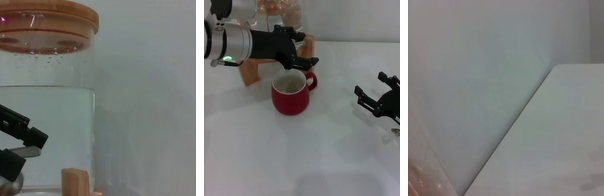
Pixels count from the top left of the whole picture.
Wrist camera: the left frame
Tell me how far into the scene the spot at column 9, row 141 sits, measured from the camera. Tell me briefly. 0.345 m from the camera.
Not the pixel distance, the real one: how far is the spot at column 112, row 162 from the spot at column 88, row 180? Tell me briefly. About 0.175 m, straight-line.
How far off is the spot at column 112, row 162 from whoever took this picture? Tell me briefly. About 0.504 m from the camera.
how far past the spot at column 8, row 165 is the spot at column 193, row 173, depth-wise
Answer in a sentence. It's 0.176 m farther away.
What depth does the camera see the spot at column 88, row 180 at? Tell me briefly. About 0.332 m.
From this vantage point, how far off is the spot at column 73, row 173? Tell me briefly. Close to 0.336 m.
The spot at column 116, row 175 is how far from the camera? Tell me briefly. Close to 0.500 m.
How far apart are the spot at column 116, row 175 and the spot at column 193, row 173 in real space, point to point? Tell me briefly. About 0.116 m, straight-line.
